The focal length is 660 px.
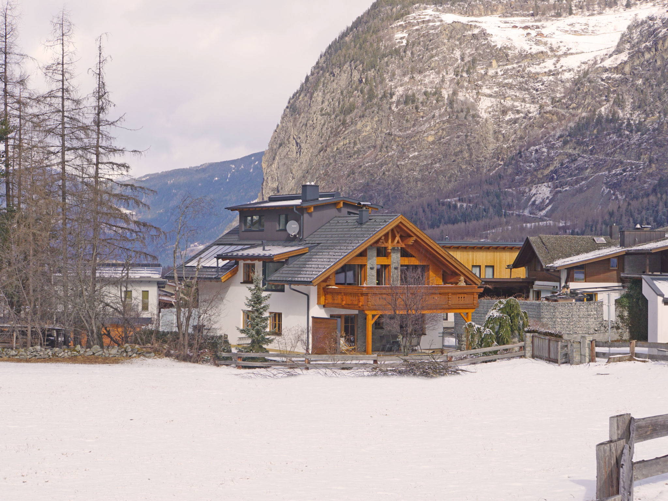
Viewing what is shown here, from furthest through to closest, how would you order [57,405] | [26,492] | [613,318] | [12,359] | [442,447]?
[613,318], [12,359], [57,405], [442,447], [26,492]

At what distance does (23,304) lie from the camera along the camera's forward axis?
3005cm

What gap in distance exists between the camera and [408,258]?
126 feet

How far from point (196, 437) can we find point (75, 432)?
9.71 feet

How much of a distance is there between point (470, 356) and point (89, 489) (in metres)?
21.5

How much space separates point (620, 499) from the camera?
8.24 m

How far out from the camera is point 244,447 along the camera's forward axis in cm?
1472

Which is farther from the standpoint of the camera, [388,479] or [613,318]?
[613,318]

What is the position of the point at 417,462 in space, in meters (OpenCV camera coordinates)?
(1.67, 4.25, 13.28)

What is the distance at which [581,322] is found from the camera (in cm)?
4316

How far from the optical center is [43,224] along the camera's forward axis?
98.7ft

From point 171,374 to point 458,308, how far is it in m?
17.2

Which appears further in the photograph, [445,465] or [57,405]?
[57,405]

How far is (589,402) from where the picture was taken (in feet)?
63.1

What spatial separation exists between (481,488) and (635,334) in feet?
121

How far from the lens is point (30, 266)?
29266 mm

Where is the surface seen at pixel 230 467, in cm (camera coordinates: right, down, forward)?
(-203, 426, 1295)

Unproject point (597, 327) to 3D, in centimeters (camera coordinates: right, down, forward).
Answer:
(1732, 509, 4347)

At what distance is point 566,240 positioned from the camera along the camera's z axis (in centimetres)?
5647

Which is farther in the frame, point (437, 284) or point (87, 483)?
point (437, 284)

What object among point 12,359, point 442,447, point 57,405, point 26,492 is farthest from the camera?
point 12,359

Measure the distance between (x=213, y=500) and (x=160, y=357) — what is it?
19192 millimetres

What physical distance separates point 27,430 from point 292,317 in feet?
68.1
